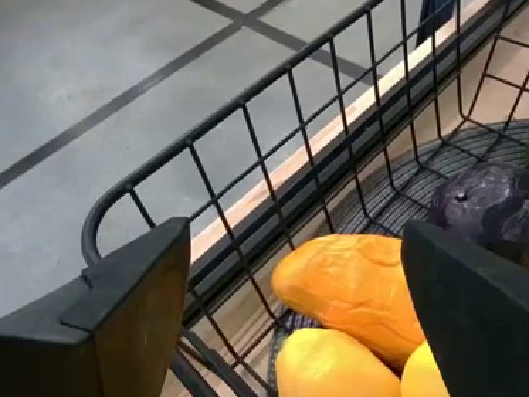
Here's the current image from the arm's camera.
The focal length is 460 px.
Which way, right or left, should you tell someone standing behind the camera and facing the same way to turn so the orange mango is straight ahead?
right
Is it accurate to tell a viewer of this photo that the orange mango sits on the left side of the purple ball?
yes
